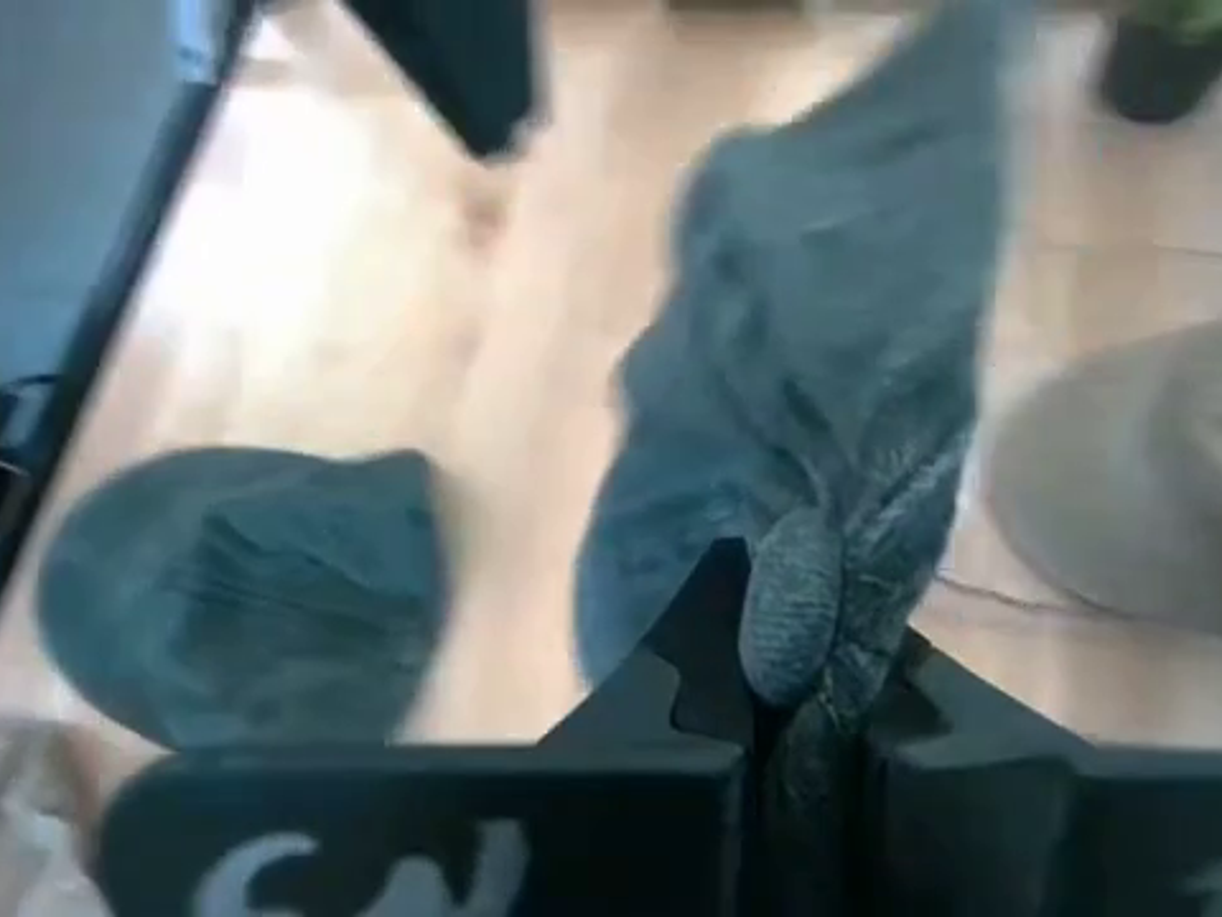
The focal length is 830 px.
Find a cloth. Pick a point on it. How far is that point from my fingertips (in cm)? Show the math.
Where the fingertips would meet: at (748, 600), depth ≈ 10.9 cm
Cloth: at (243, 597), depth ≈ 40.4 cm
Forward = object depth - fingertip depth = 40.4 - 10.9 = 29.5 cm
Right of the fingertips ≈ -21.9 cm
Down from the fingertips ≈ 4.9 cm
Straight-line distance = sqrt(forward^2 + right^2 + down^2) = sqrt(29.5^2 + (-21.9)^2 + 4.9^2) = 37.1 cm
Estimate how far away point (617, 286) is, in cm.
49.6
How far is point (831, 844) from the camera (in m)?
0.073
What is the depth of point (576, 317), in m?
0.492
